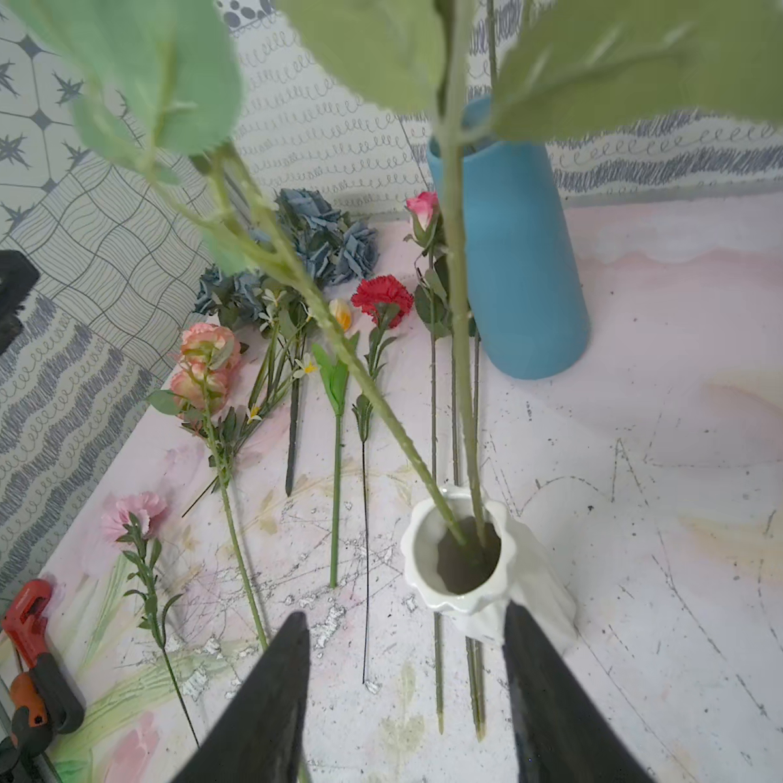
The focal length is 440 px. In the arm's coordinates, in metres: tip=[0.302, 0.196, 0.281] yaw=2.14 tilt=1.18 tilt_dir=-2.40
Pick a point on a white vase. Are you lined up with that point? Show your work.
White vase: pixel (538, 590)
Where the gripper would land if it went straight down: (564, 722)
Offset right in the image: about 0.015 m, after correcting for the viewing angle (in raw pixels, the point is left of the landing spot)
Offset up in the image: about 0.039 m
Image right, in the arm's axes = (cos(yaw), sin(yaw)) = (cos(2.14), sin(2.14)) = (-0.539, 0.842)
Image up, in the arm's axes = (-sin(yaw), cos(yaw)) = (-0.842, -0.539)
Move = offset right * image right + offset up * image up = 0.015 * (-0.539, 0.842) + 0.039 * (-0.842, -0.539) = (-0.041, -0.008) m
Goal = tip + move = (0.302, 0.196) + (-0.041, -0.008) = (0.261, 0.188) m
Distance to move = sqrt((-0.041)^2 + (-0.008)^2) = 0.042 m
Lined up (within 0.02 m)? 0.042 >= 0.02, so no
